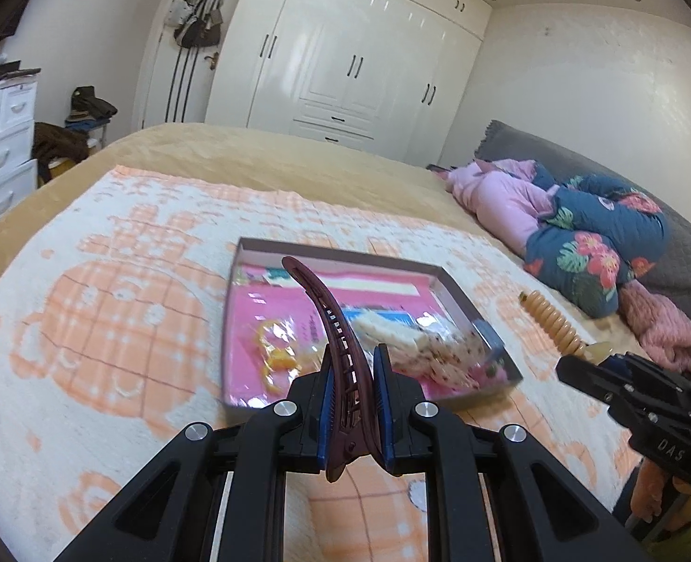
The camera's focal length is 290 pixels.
(1) closer one? pixel 436,186 / pixel 300,350
Solution: pixel 300,350
(2) How far is pixel 363,185 from where the picture was taken? I need it in inches.
Solution: 35.0 in
(3) Checking: how far is pixel 295,129 from my camera right now? I need it in inches.
Solution: 91.4 in
(4) Of pixel 565,146 and pixel 548,444, which has the smaller depth?
Solution: pixel 548,444
